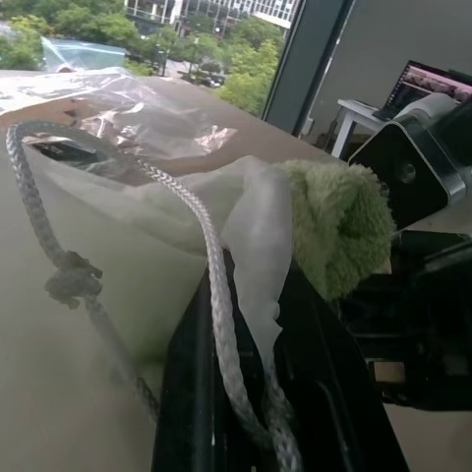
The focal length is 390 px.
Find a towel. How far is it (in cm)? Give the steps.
Position in the image: (343, 226)
Edge pixels: (331, 164), (352, 289)
Size in pixels = √((352 − 331)² + (289 − 164)²) = 127 px
Real size ≈ 3.6 cm
Depth = focal length × real size ÷ size in pixels = 390 × 3.6 ÷ 127 = 11.1 cm
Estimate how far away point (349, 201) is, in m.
0.105
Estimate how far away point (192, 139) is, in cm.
46.2
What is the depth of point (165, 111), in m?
0.458
